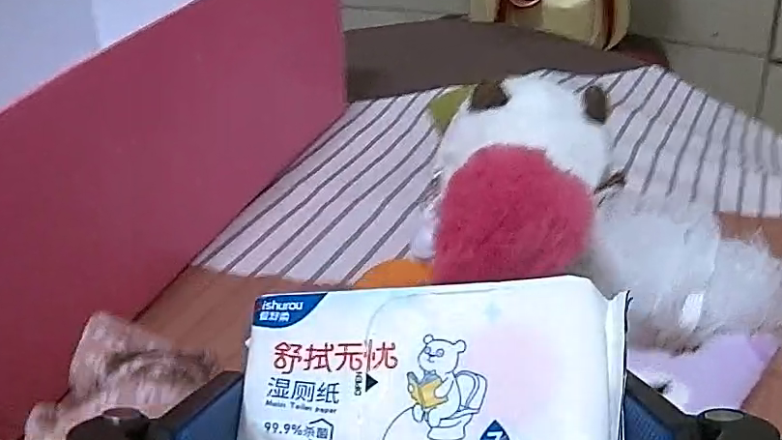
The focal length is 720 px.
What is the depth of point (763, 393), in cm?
24.1
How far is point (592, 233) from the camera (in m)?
0.228
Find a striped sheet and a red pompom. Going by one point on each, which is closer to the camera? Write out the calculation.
Striped sheet: at (342, 211), depth ≈ 33.9 cm
Red pompom: at (514, 215), depth ≈ 22.0 cm
Comparison: 22.0 < 33.9
Closer to the camera: red pompom
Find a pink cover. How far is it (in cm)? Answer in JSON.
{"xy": [52, 206], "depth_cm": 22.0}
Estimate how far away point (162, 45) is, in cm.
25.5
